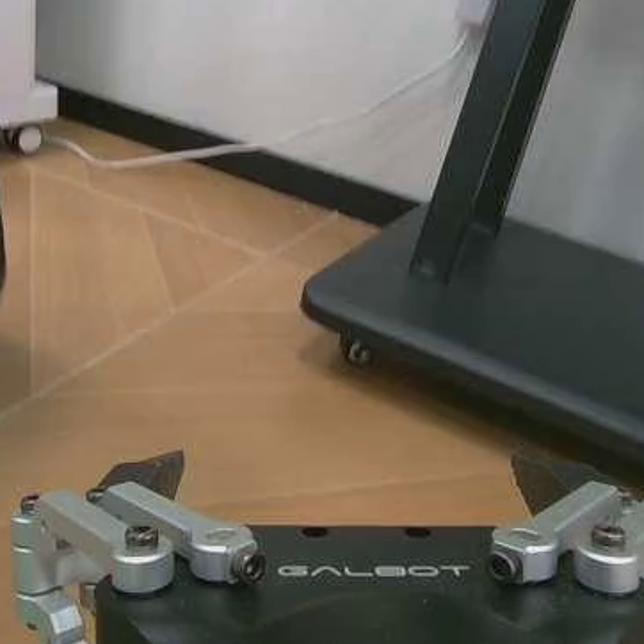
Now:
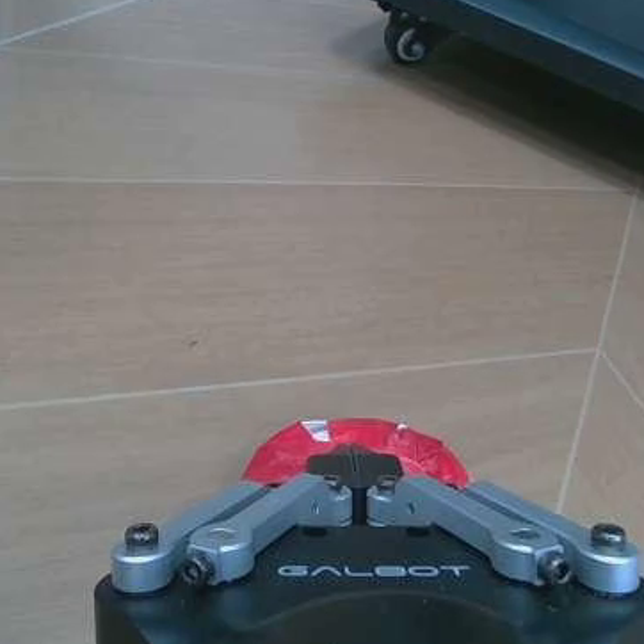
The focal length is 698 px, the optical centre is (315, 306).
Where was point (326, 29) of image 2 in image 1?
[295, 337]
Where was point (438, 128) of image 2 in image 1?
[382, 427]
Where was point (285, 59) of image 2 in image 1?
[261, 374]
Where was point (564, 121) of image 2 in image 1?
[488, 404]
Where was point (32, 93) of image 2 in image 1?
[68, 435]
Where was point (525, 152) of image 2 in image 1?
[453, 440]
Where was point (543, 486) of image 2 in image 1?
out of view
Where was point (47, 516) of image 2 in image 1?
out of view
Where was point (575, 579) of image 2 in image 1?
on the gripper
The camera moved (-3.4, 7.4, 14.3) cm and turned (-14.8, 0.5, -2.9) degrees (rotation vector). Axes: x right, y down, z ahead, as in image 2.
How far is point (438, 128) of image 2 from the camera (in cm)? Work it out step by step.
Match in image 1: (382, 427)
Lens distortion: small
Corrected for the turn = (382, 427) rotated by (14.8, -0.5, 2.9) degrees = (374, 248)
Parallax in y = 248 - 128 = 120 px
Pixels from centre = 248 - 306 = -58 px
Depth = (focal length · move down - pixels from centre · move ahead) / parallax = (698 · 7.4 - (-58) · 14.3) / 120 = (5165.2 - (-829.4)) / 120 = 5994.6 / 120 = 50.0 cm
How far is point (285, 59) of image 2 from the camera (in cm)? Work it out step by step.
Match in image 1: (261, 374)
Lens distortion: small
Corrected for the turn = (261, 374) rotated by (14.8, -0.5, 2.9) degrees = (256, 190)
Parallax in y = 190 - 59 = 131 px
Pixels from centre = 190 - 306 = -116 px
Depth = (focal length · move down - pixels from centre · move ahead) / parallax = (698 · 7.4 - (-116) · 14.3) / 131 = (5165.2 - (-1658.8)) / 131 = 6824 / 131 = 52.1 cm
